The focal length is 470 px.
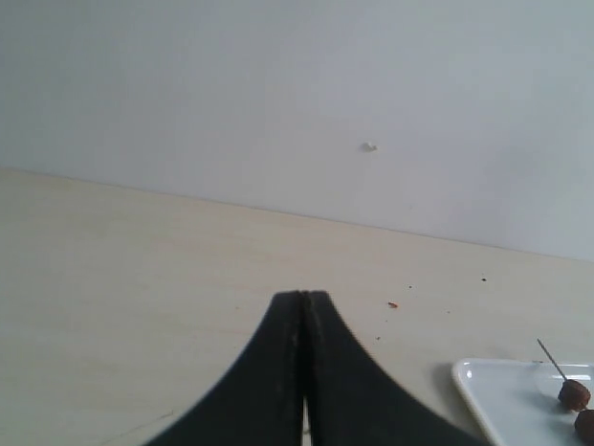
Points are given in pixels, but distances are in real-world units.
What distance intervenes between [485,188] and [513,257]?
0.115m

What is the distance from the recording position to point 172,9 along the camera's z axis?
562 mm

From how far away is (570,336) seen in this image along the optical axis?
1.808 ft

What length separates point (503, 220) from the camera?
717 millimetres

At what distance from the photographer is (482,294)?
59.8 cm

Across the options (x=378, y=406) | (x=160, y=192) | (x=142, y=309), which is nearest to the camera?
(x=378, y=406)

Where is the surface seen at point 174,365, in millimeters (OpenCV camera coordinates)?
(-100, 116, 393)

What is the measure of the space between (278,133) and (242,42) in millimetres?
127

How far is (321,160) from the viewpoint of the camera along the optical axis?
662mm

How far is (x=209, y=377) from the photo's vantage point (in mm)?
388

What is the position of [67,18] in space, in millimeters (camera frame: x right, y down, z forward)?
(-279, -248, 564)

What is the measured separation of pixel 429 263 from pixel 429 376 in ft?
0.742

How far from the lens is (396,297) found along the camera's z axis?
55.2 cm

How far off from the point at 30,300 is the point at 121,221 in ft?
0.570

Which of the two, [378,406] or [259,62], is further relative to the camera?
[259,62]

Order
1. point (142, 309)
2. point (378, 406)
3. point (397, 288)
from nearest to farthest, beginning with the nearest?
point (378, 406) < point (142, 309) < point (397, 288)

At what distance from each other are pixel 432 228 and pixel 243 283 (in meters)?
0.339

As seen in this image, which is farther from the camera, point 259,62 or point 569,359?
point 259,62

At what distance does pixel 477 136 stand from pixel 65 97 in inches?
21.86

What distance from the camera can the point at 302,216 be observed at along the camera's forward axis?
70.0 cm

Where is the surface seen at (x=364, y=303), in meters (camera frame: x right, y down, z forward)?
(0.075, 0.089, 0.525)

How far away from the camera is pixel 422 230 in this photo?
28.37 inches
